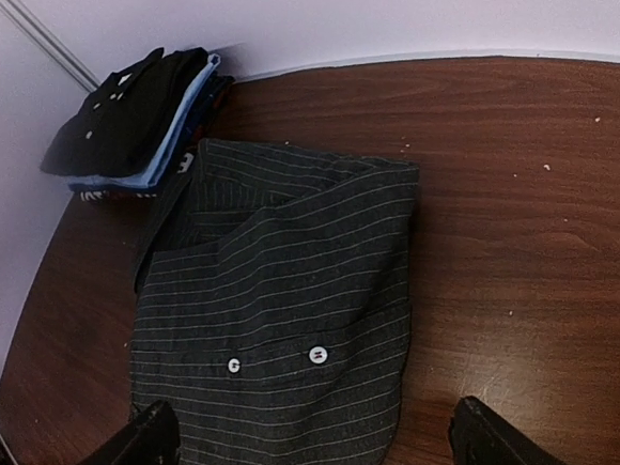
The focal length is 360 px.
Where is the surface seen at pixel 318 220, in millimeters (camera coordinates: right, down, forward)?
(6, -9, 273)

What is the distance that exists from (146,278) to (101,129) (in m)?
0.24

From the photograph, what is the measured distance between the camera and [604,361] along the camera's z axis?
0.18 m

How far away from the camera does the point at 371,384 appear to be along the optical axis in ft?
0.74

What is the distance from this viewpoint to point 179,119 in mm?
435

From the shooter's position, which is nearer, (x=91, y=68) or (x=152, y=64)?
(x=152, y=64)

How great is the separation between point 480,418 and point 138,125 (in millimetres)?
457

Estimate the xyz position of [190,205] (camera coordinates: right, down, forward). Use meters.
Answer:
(-0.139, -0.031, 0.408)

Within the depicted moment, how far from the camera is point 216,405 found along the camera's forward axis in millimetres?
275

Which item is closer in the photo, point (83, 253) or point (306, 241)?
point (306, 241)

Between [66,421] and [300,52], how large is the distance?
1.995ft

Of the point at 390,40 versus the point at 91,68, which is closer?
the point at 390,40

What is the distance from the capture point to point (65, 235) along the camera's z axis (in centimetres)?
56.4

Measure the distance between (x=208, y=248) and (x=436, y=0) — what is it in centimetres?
37.4

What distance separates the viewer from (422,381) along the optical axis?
23.8cm

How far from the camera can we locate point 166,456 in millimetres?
81

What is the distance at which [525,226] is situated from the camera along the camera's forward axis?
25.6 cm

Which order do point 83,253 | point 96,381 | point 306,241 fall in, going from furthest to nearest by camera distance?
point 83,253 → point 96,381 → point 306,241

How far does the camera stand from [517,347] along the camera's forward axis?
0.720 ft

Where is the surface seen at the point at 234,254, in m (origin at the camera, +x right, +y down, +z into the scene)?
(-0.065, 0.019, 0.309)

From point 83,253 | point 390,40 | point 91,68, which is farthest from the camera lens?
point 91,68

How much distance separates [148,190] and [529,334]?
1.457 feet

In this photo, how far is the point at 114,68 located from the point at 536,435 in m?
0.83
